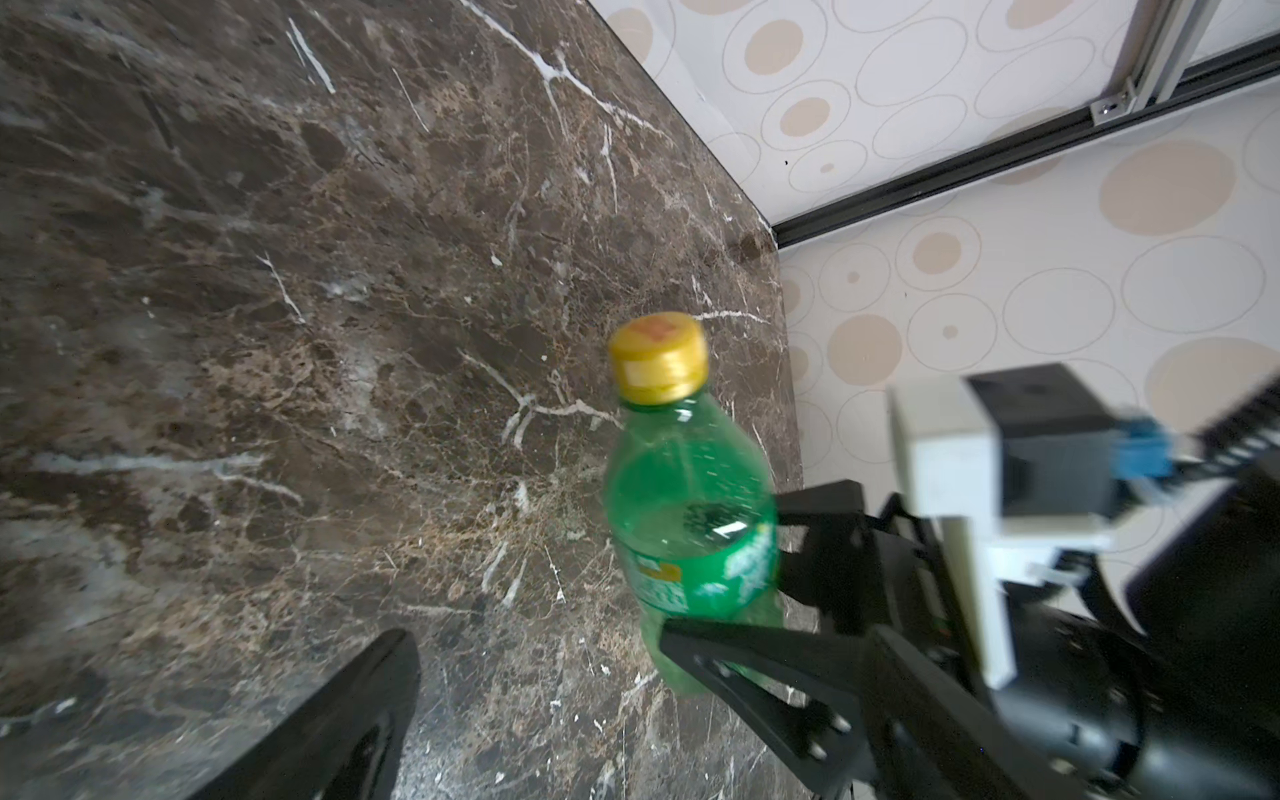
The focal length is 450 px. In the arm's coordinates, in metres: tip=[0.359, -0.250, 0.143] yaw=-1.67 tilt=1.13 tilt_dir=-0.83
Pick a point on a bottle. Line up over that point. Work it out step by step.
Bottle: at (689, 512)
Where the gripper would land: (341, 606)
Offset right in the image ≈ 0.052 m
Offset up in the image ≈ 0.030 m
Image right, in the arm's axes = (cos(yaw), sin(yaw)) = (cos(-1.67), sin(-1.67)) = (-0.099, -0.995)
Image up, in the arm's axes = (-sin(yaw), cos(yaw)) = (0.995, -0.099)
Move = offset right × image right + offset up × image up = 0.052 × (-0.099, -0.995) + 0.030 × (0.995, -0.099) = (0.025, -0.055) m
Target = tip + move = (0.359, -0.250) + (0.025, -0.055) = (0.384, -0.305) m
Distance to move = √(0.025² + (-0.055)²) = 0.060 m
Lined up before moving (within 0.02 m)? 0.060 ≥ 0.02, so no
